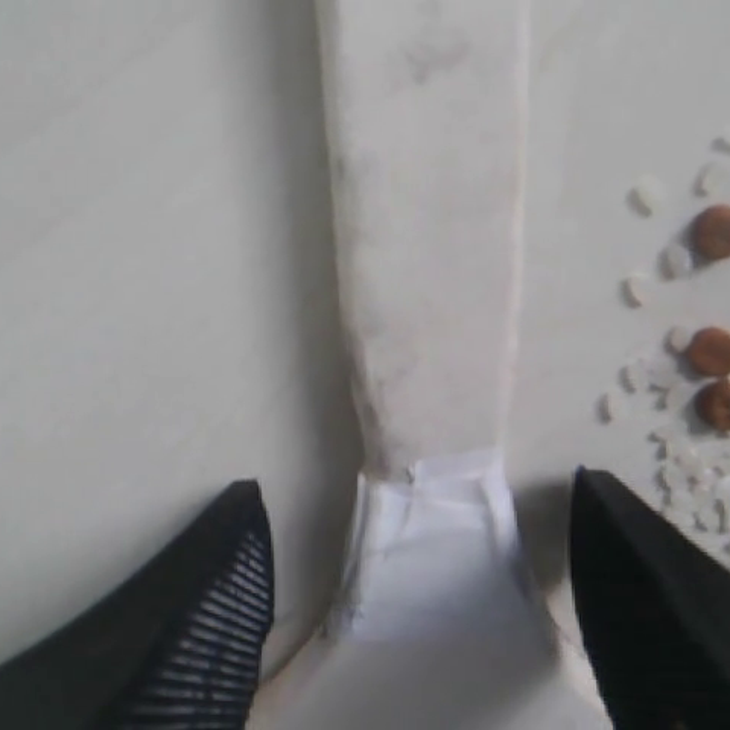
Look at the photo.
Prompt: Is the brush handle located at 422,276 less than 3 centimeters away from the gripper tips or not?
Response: No

